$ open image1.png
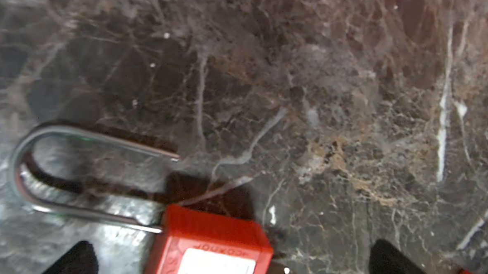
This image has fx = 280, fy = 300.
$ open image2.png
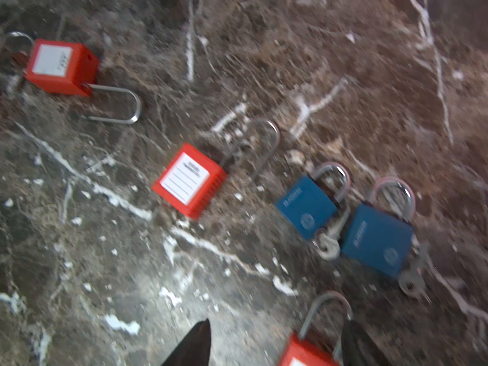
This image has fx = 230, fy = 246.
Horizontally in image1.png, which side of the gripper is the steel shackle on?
Left.
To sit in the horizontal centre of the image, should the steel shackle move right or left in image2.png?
Left.
